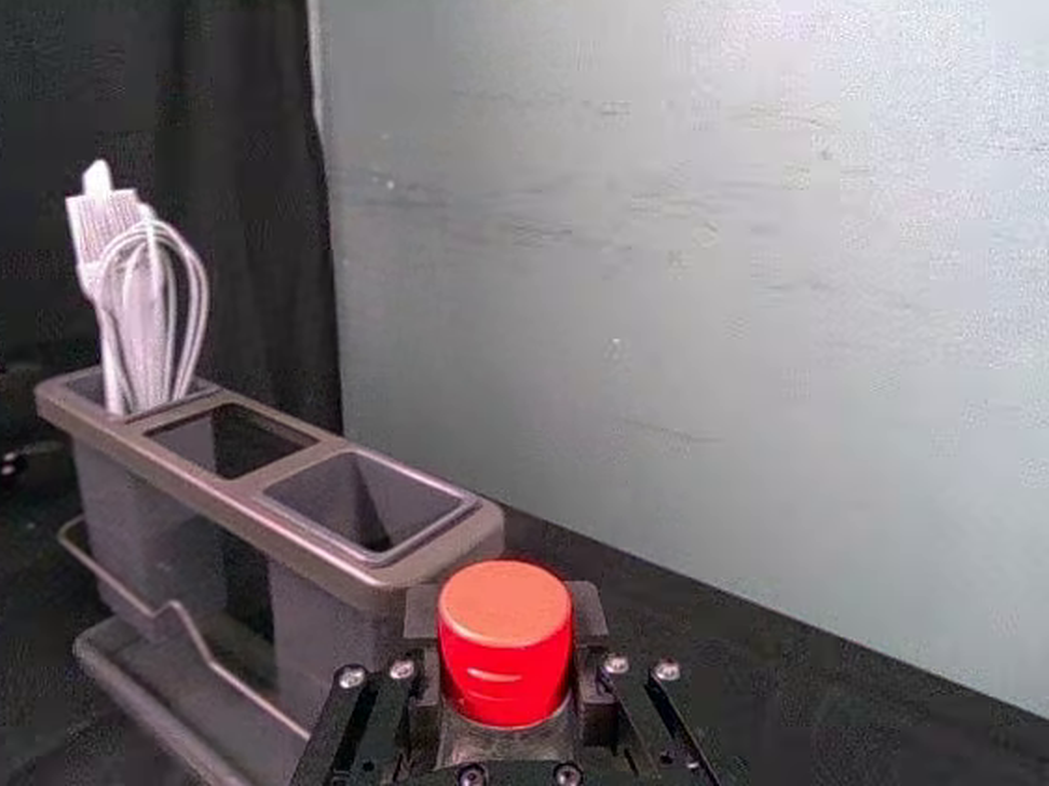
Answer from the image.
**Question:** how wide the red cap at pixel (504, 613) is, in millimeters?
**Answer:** That'd be about 25 mm.

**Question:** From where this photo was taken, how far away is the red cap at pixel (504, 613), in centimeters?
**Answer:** It's 13.9 cm away.

